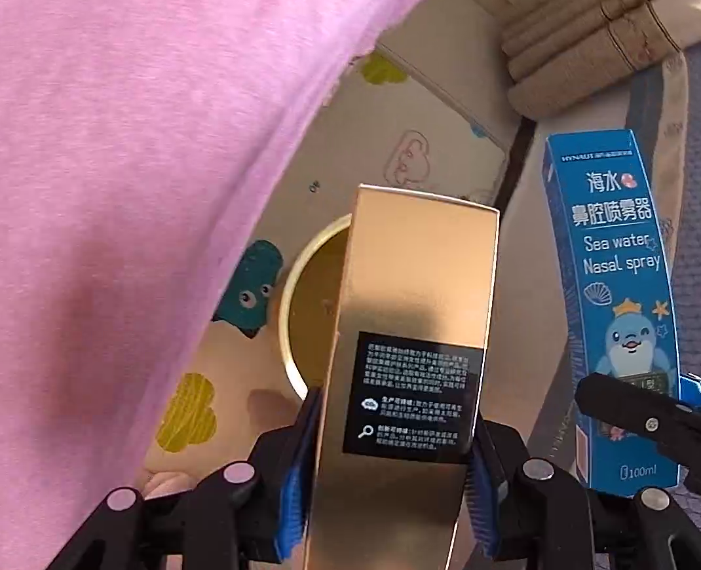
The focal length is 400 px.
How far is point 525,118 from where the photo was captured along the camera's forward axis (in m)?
0.928

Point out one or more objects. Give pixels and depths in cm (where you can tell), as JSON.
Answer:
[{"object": "yellow bin", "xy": [314, 312]}, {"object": "upright gold box", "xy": [406, 423], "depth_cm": 8.7}, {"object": "pink counter", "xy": [92, 154], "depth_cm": 15.6}]

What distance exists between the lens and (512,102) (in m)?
0.837

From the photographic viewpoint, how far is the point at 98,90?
15.3 cm

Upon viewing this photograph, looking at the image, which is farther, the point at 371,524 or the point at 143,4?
the point at 143,4

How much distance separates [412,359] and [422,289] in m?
0.016

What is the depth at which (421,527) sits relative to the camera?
0.084 metres

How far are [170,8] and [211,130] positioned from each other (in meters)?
0.078

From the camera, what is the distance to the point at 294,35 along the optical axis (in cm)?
20.5

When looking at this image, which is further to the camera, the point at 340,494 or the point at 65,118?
the point at 65,118

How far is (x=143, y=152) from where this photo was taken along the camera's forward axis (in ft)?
0.559

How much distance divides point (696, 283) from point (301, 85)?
0.439 metres

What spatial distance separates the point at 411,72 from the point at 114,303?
2.791 ft

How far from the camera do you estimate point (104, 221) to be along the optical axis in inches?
6.46

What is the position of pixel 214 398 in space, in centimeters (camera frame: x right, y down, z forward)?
(-23.9, 19.3, 65.5)

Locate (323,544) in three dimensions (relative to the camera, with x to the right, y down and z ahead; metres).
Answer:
(-0.008, 0.062, 0.082)

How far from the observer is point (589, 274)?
0.152 metres

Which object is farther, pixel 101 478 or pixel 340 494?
pixel 101 478
